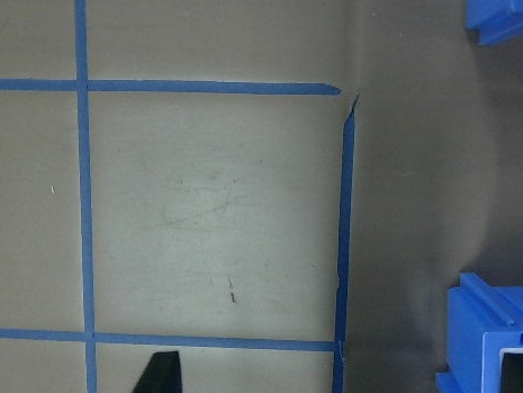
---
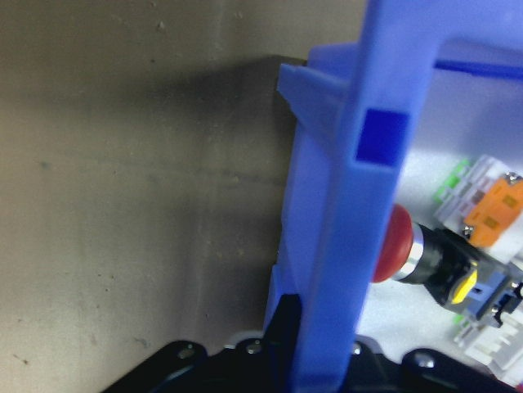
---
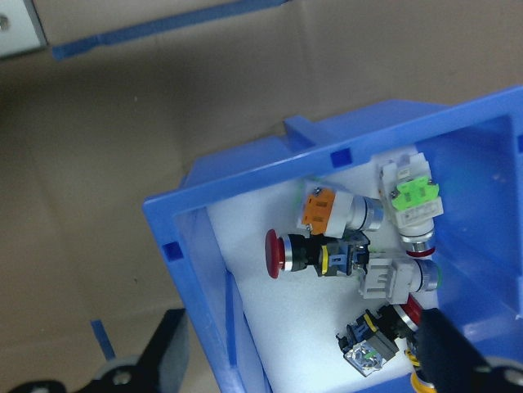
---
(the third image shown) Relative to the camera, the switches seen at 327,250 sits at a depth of 253 mm.
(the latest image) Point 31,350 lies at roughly 321 mm from the camera.
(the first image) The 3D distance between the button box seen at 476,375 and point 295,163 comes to 223 mm.
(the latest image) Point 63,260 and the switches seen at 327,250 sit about 213 mm from each other.
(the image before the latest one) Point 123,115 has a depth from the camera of 194 mm.
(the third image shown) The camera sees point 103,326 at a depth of 324 mm.
